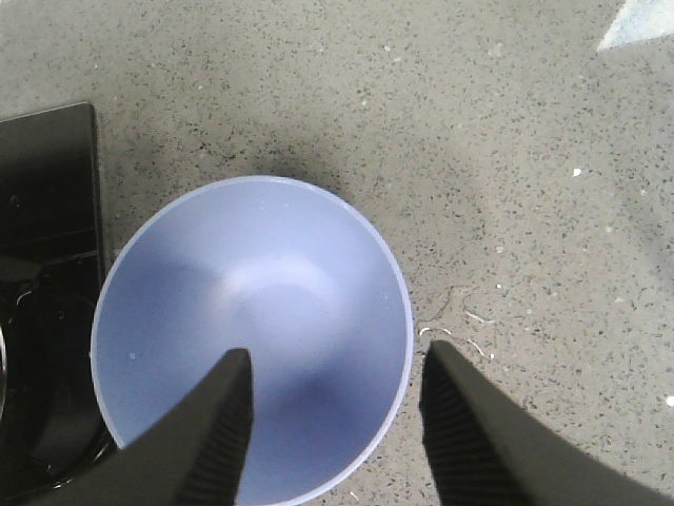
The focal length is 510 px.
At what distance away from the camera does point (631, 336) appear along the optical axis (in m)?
0.285

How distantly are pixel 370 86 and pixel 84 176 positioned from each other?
0.647 feet

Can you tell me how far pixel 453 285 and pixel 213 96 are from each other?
0.203 meters

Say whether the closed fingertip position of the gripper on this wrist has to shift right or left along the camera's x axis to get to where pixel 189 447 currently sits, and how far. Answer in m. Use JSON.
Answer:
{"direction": "left", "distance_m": 0.023}

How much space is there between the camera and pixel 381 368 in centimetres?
24.8

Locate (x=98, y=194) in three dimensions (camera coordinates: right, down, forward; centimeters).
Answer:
(-16.0, -3.1, 34.1)

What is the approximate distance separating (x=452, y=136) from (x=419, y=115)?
0.99 inches

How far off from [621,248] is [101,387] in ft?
0.928

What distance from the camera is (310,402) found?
0.895 feet

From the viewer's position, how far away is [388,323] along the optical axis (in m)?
0.249

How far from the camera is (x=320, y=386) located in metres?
0.280

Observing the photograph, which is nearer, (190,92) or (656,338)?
(656,338)

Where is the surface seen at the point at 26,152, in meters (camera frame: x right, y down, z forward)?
(-0.213, -0.061, 0.352)

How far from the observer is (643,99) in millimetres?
317

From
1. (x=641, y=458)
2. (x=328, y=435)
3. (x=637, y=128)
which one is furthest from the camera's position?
(x=637, y=128)

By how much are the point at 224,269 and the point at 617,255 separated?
0.226 meters

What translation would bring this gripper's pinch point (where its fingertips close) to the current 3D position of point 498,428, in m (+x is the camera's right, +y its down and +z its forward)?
(0.023, -0.004, -0.038)

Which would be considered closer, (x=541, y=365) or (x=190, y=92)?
(x=541, y=365)

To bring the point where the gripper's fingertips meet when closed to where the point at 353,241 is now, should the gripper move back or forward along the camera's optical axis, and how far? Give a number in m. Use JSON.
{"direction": "forward", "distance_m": 0.146}

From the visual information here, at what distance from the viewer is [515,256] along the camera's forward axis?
0.988ft

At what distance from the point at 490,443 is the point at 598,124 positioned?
0.966 ft

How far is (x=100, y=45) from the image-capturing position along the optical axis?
373 mm

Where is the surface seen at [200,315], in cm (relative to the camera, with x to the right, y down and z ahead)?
(-8.1, 4.2, 29.8)

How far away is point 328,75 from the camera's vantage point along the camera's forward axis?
0.346 metres

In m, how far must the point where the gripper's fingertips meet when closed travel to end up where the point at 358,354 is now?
0.158

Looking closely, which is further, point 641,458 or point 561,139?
point 561,139

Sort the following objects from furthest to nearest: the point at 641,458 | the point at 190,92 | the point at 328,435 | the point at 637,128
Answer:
the point at 190,92
the point at 637,128
the point at 641,458
the point at 328,435
